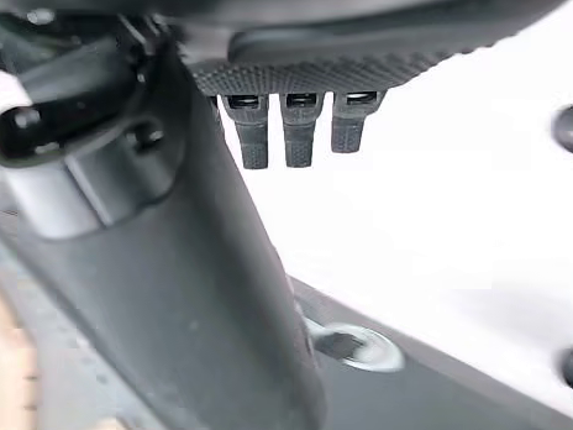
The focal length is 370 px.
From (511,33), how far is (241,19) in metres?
0.043

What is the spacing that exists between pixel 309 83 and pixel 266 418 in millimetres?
77

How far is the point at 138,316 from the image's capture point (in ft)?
0.204

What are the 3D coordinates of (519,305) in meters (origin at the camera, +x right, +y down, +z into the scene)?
(0.315, 0.123, 0.541)

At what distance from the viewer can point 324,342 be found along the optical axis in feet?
1.939

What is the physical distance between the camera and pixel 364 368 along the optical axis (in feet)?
1.810

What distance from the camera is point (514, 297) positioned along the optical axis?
542 mm

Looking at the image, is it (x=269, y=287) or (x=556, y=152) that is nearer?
(x=269, y=287)

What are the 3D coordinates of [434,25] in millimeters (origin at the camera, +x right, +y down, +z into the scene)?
(22, -28, 56)

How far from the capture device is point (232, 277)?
0.068 meters

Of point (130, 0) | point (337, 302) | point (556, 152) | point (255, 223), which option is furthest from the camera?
point (337, 302)

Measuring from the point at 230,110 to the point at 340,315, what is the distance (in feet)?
1.977

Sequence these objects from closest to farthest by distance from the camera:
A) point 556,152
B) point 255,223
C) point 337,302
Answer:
point 255,223, point 556,152, point 337,302

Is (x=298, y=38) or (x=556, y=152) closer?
(x=298, y=38)

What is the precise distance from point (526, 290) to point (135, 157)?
1.973ft

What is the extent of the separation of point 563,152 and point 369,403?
0.396 meters

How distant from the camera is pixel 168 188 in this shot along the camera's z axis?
2.15 inches

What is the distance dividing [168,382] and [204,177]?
4.1cm

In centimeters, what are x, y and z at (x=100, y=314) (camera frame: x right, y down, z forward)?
(-3.2, 1.7, 6.1)

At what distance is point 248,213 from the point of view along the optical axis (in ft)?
0.240

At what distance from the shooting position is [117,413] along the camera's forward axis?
45.8 cm

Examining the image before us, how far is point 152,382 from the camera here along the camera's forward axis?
70 mm
